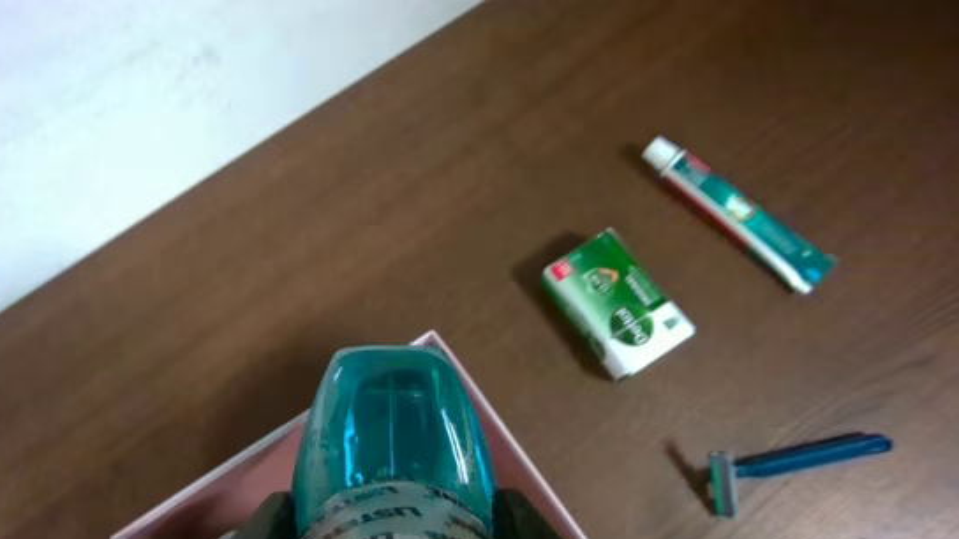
If this photo were cut into a left photo and a right photo, which one, right or left, would the toothpaste tube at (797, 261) mostly be missing from?

left

If you stood in front of the camera facing into its lens, which hand would be on the side of the toothpaste tube: left or right?

left

